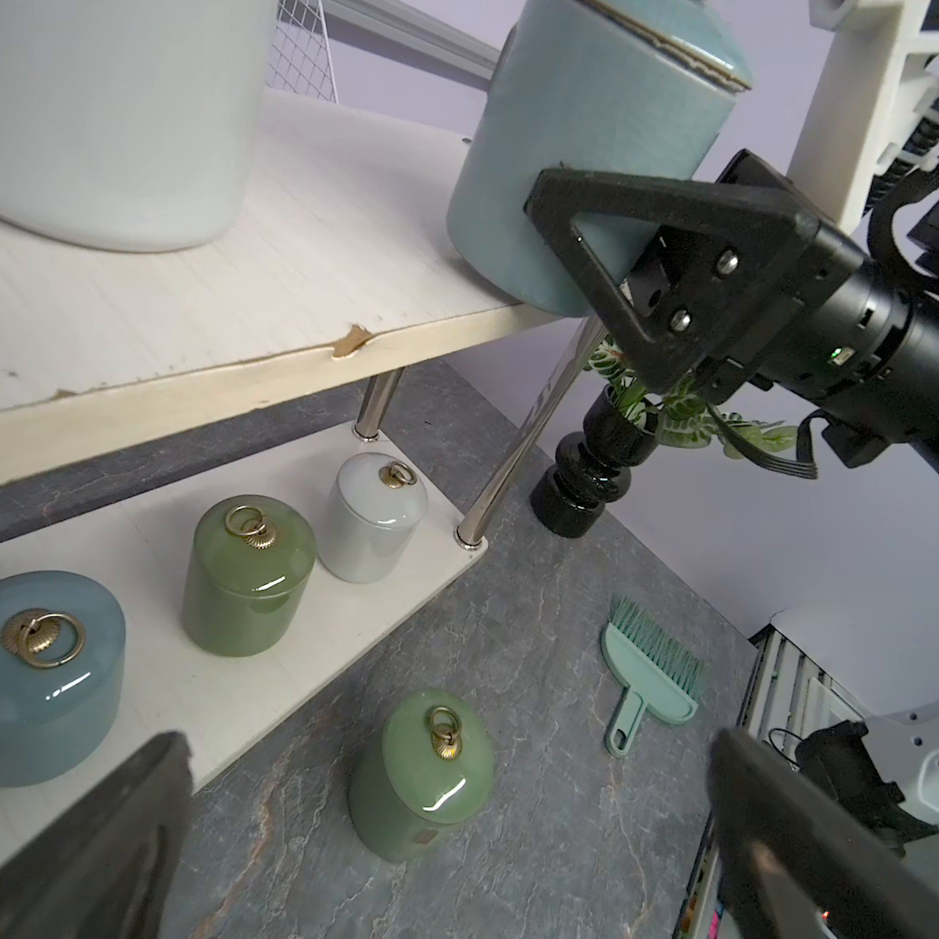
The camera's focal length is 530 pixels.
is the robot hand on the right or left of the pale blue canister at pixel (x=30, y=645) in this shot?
right
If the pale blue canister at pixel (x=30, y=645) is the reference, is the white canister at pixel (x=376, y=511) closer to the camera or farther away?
farther
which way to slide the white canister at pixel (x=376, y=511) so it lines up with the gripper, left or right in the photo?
right
